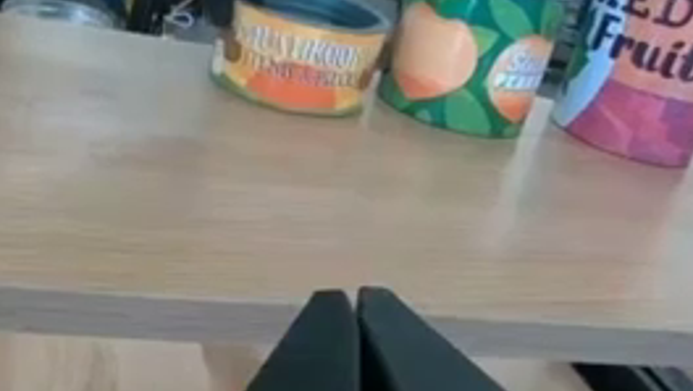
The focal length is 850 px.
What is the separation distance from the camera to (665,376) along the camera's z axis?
19.05 inches

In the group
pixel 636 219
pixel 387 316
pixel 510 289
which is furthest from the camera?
pixel 636 219

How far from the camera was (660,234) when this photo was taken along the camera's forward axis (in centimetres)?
30.8

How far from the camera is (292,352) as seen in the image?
0.083 m

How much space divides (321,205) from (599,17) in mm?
192

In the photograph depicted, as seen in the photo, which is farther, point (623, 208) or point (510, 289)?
point (623, 208)

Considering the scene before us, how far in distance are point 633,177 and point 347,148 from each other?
0.129m

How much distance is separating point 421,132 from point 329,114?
0.127ft

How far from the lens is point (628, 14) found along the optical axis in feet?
1.224

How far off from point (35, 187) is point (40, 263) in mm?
37

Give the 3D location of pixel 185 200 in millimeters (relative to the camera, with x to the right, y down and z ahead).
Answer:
(-46, 2, 237)

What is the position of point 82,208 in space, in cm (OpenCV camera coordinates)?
(-7.0, 0.3, 21.7)

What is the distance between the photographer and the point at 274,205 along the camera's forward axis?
0.248 metres

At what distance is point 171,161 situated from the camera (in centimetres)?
25.8

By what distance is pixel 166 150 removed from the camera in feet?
0.861

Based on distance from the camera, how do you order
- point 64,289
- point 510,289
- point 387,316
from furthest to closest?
point 510,289
point 64,289
point 387,316

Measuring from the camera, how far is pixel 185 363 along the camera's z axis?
0.424 metres

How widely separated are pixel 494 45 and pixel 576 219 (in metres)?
0.082

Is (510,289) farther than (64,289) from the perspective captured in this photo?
Yes

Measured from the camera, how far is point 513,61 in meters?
0.348

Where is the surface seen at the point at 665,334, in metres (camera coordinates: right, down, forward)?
(0.088, 0.039, 0.246)

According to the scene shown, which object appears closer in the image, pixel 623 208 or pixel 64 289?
pixel 64 289
